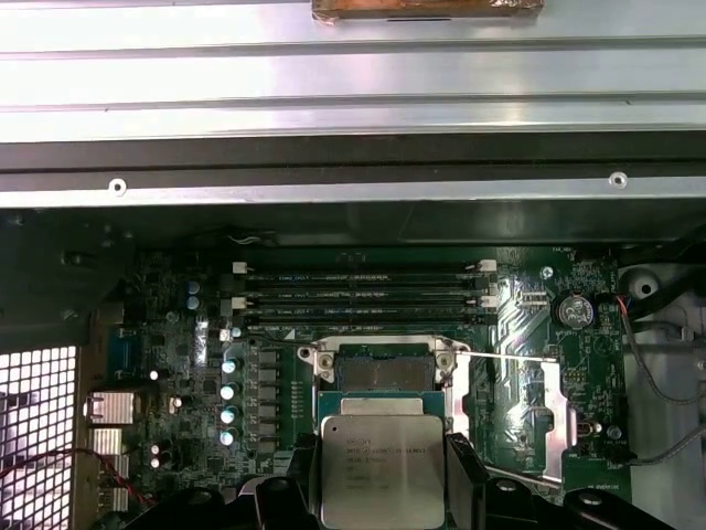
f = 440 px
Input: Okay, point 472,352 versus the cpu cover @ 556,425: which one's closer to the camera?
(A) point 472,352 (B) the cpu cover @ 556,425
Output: B
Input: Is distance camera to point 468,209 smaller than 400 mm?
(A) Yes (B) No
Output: A
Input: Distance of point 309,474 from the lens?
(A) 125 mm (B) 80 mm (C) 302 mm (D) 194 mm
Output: A
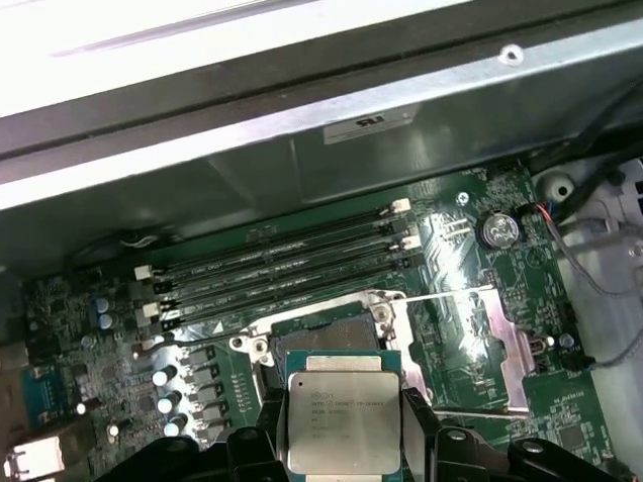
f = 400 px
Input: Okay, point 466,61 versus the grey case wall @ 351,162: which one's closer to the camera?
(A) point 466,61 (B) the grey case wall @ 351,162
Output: A
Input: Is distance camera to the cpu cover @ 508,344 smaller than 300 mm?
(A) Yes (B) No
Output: A
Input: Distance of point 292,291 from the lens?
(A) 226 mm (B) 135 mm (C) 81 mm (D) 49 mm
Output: A
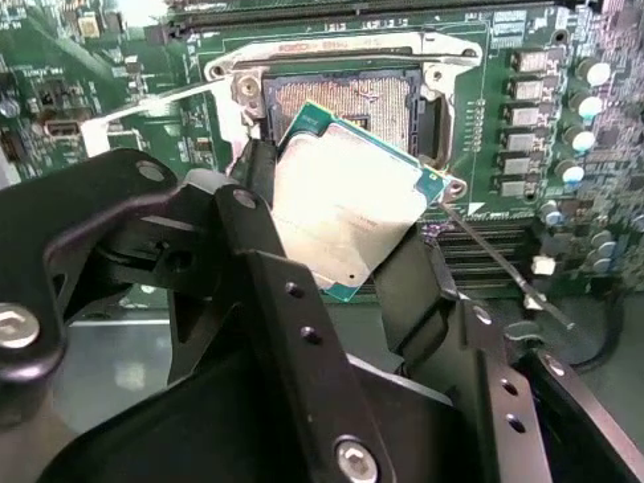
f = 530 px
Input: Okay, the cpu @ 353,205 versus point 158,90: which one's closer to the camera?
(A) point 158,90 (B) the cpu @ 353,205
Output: B
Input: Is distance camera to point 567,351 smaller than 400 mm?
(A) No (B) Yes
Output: B
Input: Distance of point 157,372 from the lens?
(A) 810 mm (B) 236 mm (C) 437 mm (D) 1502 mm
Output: B
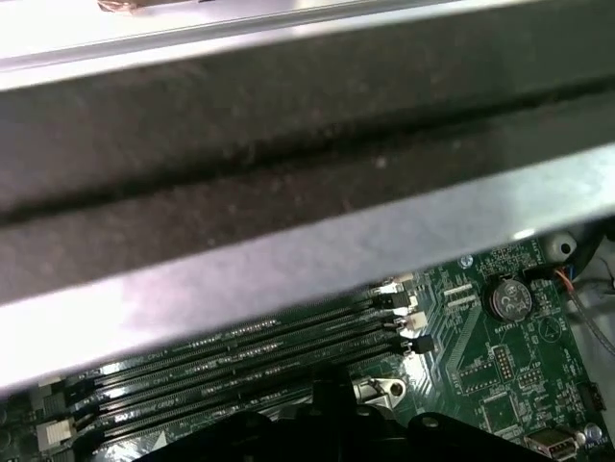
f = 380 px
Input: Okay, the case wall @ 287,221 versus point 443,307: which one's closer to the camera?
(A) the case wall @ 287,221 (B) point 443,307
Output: A
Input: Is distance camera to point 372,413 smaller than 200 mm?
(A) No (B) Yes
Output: B
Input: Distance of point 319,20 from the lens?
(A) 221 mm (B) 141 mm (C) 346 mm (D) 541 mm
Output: A
